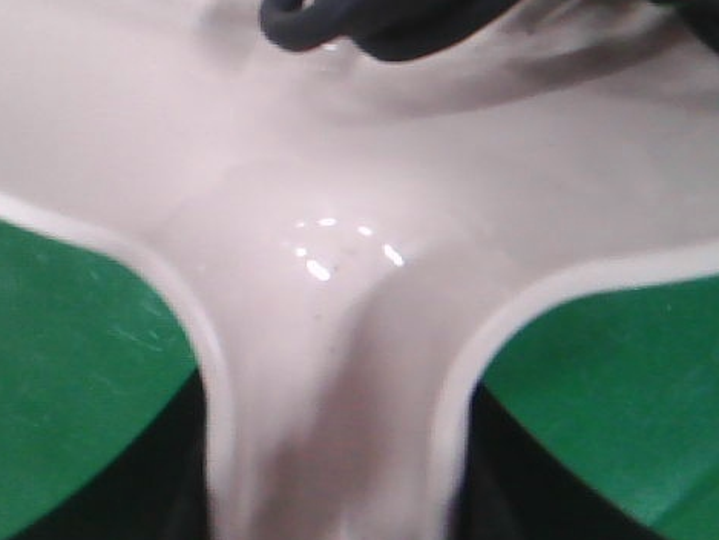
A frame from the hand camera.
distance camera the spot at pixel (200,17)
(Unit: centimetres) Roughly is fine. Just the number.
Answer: 14
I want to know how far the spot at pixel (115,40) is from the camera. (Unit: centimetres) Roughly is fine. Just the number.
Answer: 13
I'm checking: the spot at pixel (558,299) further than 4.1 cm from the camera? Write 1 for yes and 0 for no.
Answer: 1
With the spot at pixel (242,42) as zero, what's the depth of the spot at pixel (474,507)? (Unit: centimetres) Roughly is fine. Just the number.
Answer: -6
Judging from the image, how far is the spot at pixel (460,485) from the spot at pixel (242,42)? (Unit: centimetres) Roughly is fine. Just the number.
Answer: 9
